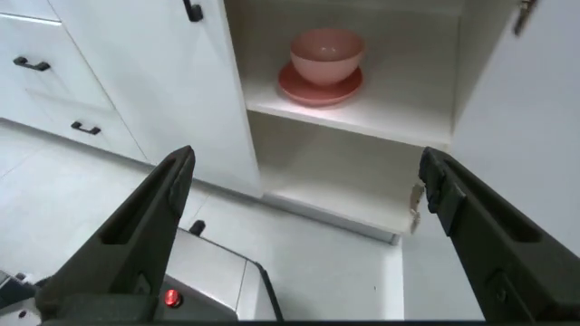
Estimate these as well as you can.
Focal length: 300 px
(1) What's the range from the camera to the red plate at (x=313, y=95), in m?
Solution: About 0.542 metres
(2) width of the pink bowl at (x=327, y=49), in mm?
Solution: About 124 millimetres
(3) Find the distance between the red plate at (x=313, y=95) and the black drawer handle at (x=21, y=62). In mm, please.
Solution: About 740 millimetres
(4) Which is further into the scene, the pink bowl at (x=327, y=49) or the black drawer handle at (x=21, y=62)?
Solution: The black drawer handle
